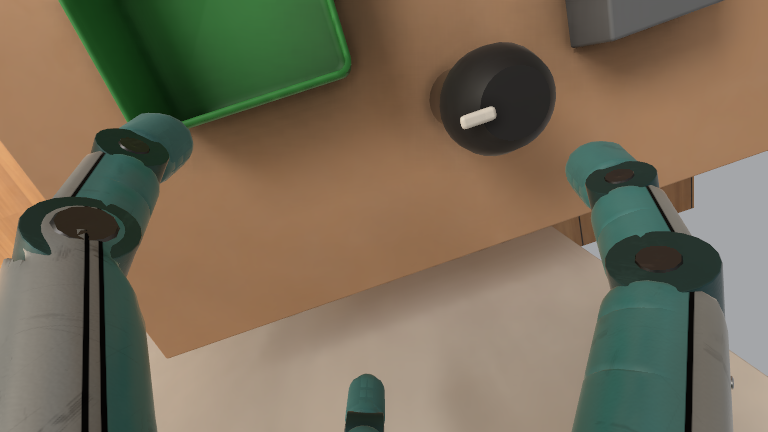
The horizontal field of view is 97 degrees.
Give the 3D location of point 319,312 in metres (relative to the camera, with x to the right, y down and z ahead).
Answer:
(-0.080, 0.119, 0.423)

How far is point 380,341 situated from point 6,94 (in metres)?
0.330

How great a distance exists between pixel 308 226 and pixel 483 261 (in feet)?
0.762

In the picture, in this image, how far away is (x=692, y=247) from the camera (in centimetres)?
6.7

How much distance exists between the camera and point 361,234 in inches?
10.36

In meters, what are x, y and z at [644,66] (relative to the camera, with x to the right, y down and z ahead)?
(0.181, -0.104, 0.237)

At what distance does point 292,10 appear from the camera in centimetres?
20.4

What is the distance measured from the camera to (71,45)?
20.4cm

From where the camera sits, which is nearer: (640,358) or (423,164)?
(640,358)

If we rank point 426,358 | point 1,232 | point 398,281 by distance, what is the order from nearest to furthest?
point 426,358 → point 398,281 → point 1,232

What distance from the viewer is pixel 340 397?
0.966 ft

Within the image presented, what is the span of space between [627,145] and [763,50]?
4.20 inches

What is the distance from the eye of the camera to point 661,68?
9.40 inches

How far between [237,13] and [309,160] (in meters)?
0.095

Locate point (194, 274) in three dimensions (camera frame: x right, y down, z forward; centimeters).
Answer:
(-14.6, 4.5, 26.3)

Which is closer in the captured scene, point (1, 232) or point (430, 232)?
point (430, 232)

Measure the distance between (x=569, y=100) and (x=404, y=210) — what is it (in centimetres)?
14.0

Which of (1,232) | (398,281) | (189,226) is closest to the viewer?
(189,226)

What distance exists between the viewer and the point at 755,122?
0.259 meters

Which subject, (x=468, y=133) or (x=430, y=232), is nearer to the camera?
(x=468, y=133)

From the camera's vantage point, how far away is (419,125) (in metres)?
0.238

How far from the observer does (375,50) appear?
21.9cm

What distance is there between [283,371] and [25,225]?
330 mm
